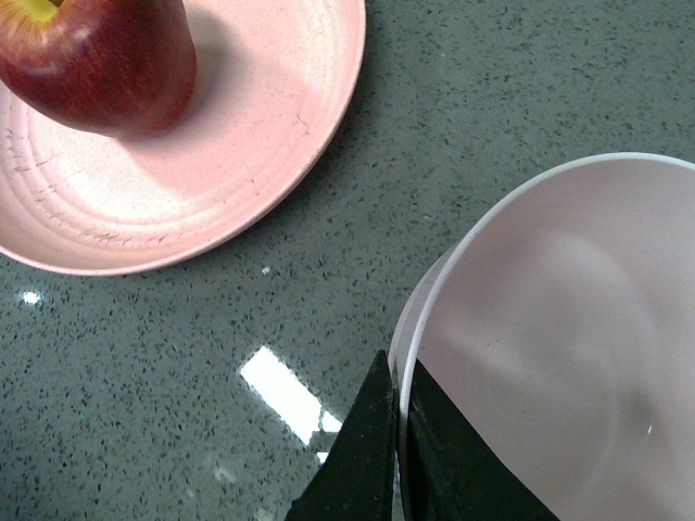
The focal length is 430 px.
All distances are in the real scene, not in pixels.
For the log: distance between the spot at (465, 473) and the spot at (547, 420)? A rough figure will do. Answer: 99 millimetres
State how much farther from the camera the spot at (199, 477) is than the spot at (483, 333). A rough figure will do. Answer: 34 millimetres
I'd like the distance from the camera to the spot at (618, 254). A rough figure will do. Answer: 137 millimetres
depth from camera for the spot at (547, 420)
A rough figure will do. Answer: 147 millimetres
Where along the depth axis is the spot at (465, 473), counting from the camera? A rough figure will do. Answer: 65 millimetres
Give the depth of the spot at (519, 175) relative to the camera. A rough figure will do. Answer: 192 millimetres
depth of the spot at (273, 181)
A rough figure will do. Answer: 199 millimetres
